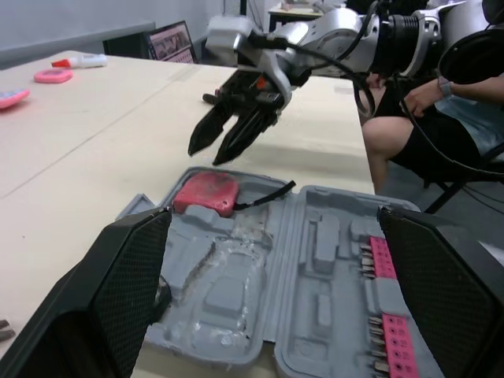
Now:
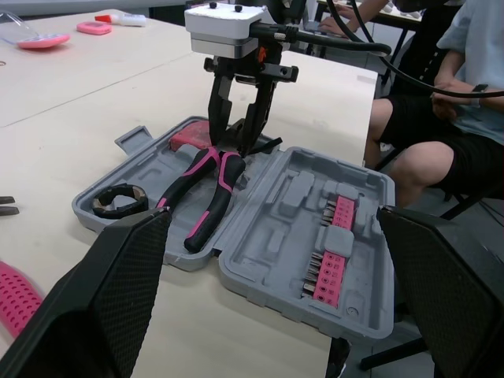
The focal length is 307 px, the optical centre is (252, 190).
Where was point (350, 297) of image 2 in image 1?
[424, 364]
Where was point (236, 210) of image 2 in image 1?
[273, 281]
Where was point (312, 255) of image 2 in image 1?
[368, 320]
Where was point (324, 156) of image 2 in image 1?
[340, 191]
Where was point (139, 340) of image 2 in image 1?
on the gripper
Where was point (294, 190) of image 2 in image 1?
[323, 240]
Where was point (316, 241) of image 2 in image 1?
[368, 301]
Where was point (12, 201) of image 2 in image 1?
[7, 324]
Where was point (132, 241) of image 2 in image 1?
on the gripper
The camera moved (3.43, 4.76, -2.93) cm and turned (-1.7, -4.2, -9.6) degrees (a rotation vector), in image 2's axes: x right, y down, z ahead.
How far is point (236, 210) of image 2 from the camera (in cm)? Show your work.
Same point in image 1: (273, 281)
Lens distortion: small
With the camera's turn undone = (273, 281) rotated by (1.7, 4.2, 9.6) degrees = (281, 276)
Parallax in y = 276 - 210 = 66 px
Pixels from centre = 276 - 190 = 86 px
Depth = (focal length × move down - pixels from centre × move ahead) / parallax = (307 × 4.76 - 86 × (-2.93)) / 66 = (1461.32 - (-251.98)) / 66 = 1713.3 / 66 = 26.0 cm
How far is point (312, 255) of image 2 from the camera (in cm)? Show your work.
Same point in image 1: (368, 320)
Lens distortion: small
With the camera's turn undone = (368, 320) rotated by (1.7, 4.2, 9.6) degrees = (369, 332)
Parallax in y = 332 - 255 = 77 px
Pixels from centre = 332 - 190 = 142 px
Depth = (focal length × move down - pixels from centre × move ahead) / parallax = (307 × 4.76 - 142 × (-2.93)) / 77 = (1461.32 - (-416.06)) / 77 = 1877.38 / 77 = 24.4 cm
